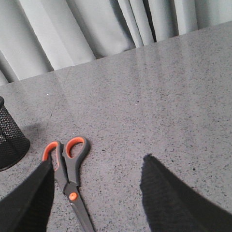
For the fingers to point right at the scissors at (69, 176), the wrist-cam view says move down.
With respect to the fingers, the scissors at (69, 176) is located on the left.
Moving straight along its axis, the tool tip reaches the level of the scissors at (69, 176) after 0.168 m.
